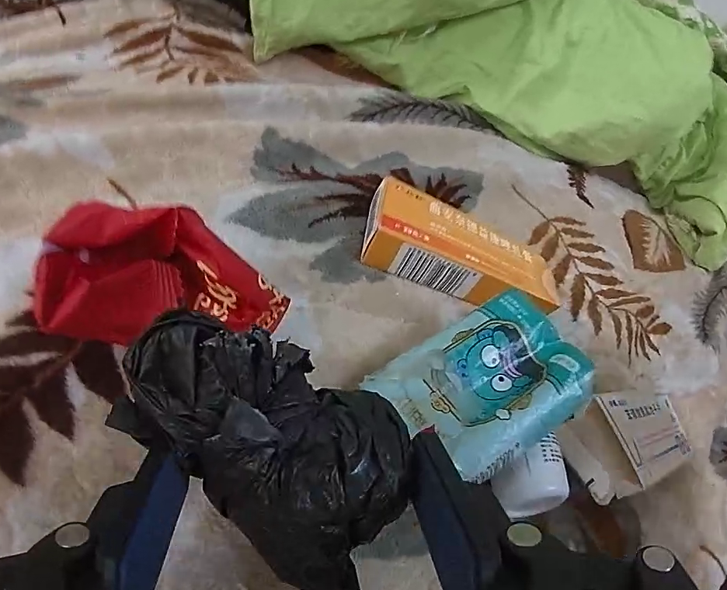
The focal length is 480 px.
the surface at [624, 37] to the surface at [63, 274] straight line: 59.2 cm
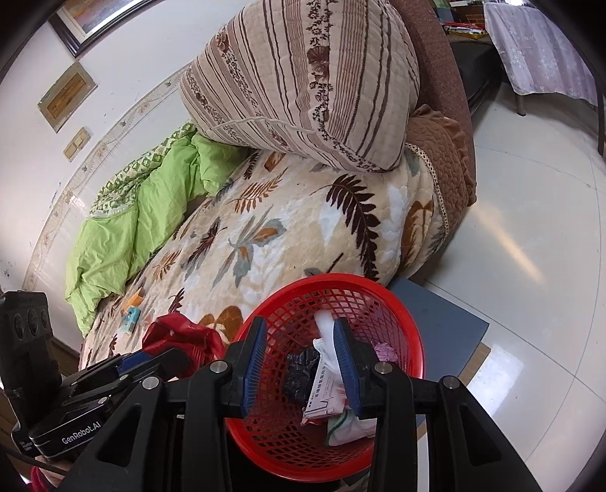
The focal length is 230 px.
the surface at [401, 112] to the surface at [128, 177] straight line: 106.1 cm
